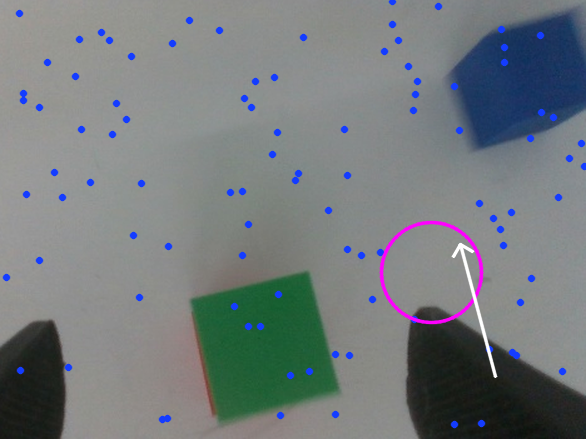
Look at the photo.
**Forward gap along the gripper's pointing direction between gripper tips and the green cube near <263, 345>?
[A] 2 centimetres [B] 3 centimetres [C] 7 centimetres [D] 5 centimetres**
[C]

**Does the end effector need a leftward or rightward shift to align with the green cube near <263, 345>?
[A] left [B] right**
[B]

